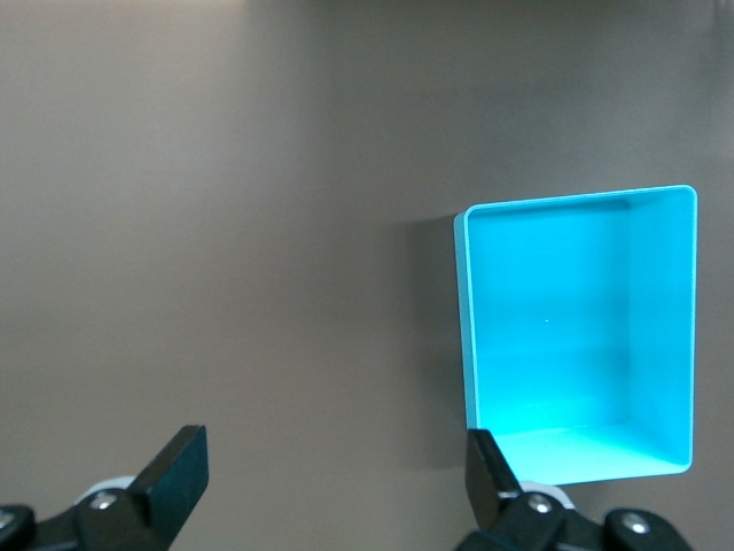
Length of the straight line joining the box at [579, 344] and point [610, 46]?
364 millimeters

Need depth of point [4, 167] from the camera.
530 millimeters

Tell me the distance from the viewpoint to the box at [579, 344].
572 millimeters

Depth-wise, how much farther is point [610, 46] than point [502, 468]?
399 millimeters

